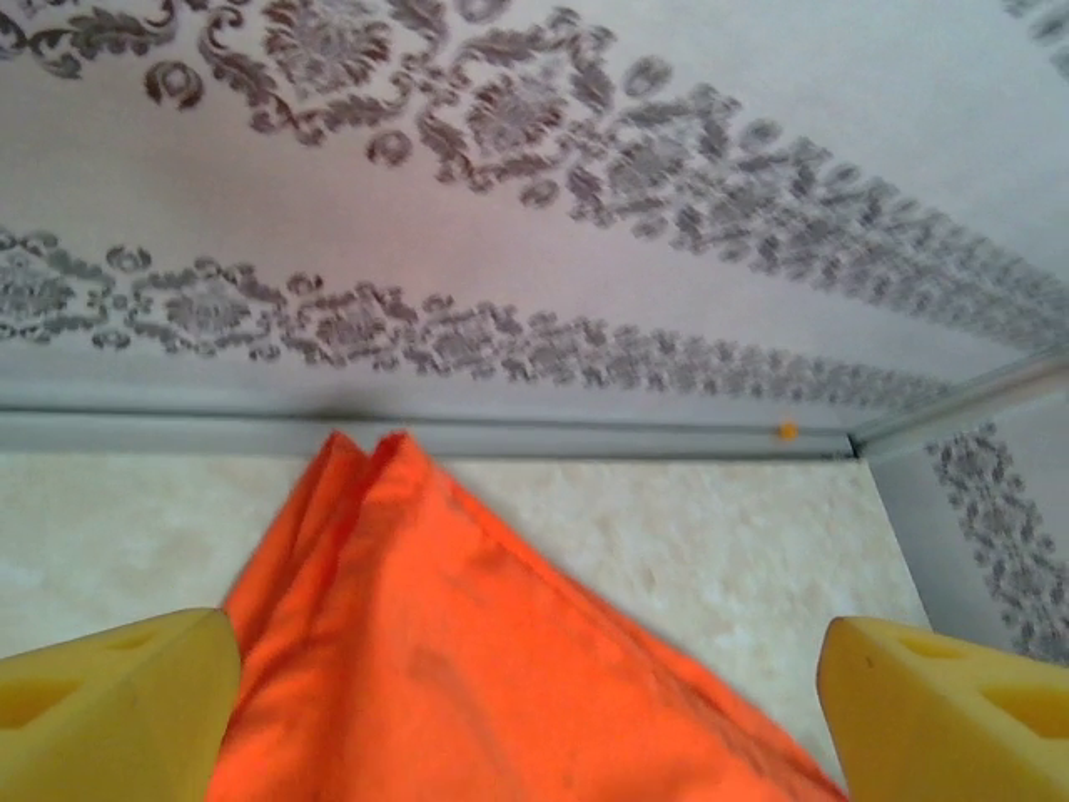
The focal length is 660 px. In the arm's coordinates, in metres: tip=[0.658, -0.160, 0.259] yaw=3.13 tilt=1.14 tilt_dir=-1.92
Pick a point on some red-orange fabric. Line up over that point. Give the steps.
Red-orange fabric: pixel (428, 664)
Spot straight below the gripper: (175, 757)
Gap right in the image: about 0.083 m
Gap up in the image: about 0.038 m
Image right, in the arm's axes = (cos(yaw), sin(yaw)) = (cos(3.13), sin(3.13)) = (-1.000, 0.012)
Image up, in the arm's axes = (-sin(yaw), cos(yaw)) = (-0.012, -1.000)
Move = gap right * image right + gap up * image up = 0.083 * (-1.000, 0.012) + 0.038 * (-0.012, -1.000) = (-0.083, -0.037) m
Goal = tip + move = (0.658, -0.160) + (-0.083, -0.037) = (0.575, -0.197) m
Length of the move = sqrt((-0.083)^2 + (-0.037)^2) = 0.091 m
Lined up already (within 0.02 m)? 0.091 >= 0.02, so no
